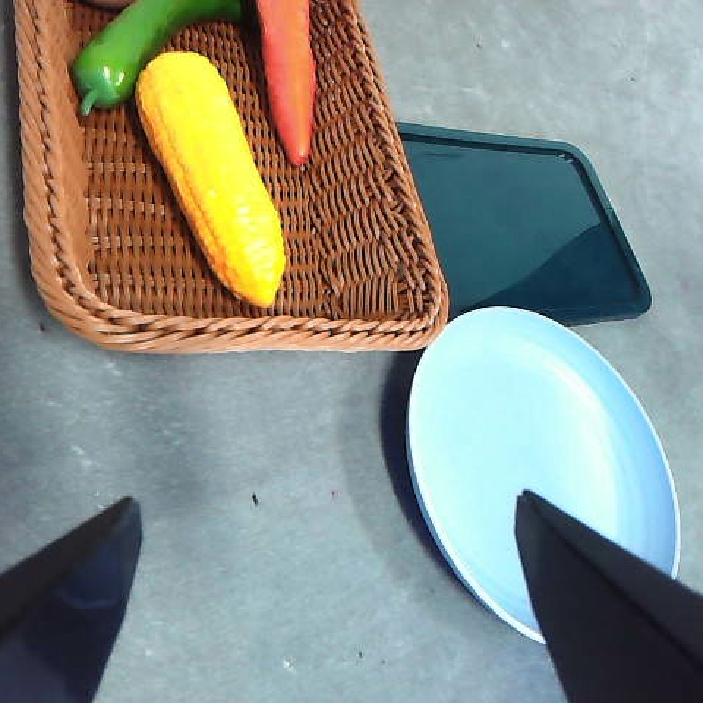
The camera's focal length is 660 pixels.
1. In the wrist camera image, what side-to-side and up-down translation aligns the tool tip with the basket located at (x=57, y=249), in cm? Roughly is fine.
10 left, 2 up
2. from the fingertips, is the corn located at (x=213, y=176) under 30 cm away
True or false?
true
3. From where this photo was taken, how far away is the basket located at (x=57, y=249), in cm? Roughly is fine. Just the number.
25
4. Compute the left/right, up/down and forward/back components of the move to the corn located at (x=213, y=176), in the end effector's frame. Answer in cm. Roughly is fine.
6 left, 4 up, 22 forward
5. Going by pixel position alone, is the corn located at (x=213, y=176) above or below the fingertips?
above
